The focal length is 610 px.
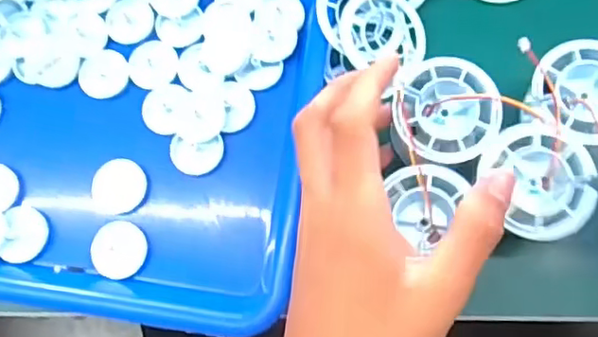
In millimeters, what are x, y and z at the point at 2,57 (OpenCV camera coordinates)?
(-190, -72, 397)

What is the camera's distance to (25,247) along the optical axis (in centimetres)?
37.3

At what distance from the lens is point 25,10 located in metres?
0.395

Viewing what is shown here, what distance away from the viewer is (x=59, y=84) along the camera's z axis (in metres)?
0.385

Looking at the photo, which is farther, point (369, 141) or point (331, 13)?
point (331, 13)

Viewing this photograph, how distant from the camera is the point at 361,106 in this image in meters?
0.266

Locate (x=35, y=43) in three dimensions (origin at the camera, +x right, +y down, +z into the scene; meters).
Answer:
(-0.167, -0.080, 0.391)

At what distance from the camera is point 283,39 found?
37.4 cm

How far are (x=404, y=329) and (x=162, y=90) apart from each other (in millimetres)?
212

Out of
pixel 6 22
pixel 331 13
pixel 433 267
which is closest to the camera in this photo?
pixel 433 267

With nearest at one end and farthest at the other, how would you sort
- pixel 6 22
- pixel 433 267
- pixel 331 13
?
pixel 433 267 < pixel 331 13 < pixel 6 22

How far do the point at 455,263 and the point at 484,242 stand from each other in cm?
1.5

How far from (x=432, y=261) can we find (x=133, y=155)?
0.201m

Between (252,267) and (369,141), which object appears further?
(252,267)

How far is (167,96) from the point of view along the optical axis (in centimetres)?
37.5

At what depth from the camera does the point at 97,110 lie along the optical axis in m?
0.381

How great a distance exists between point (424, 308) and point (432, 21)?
0.194 meters

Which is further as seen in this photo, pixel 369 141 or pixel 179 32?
pixel 179 32

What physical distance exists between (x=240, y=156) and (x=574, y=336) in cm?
32.1

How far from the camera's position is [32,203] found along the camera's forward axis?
379 mm

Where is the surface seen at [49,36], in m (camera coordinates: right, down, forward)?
(-0.159, -0.085, 0.392)

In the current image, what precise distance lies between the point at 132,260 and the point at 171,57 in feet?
0.413

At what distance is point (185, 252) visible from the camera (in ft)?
1.203
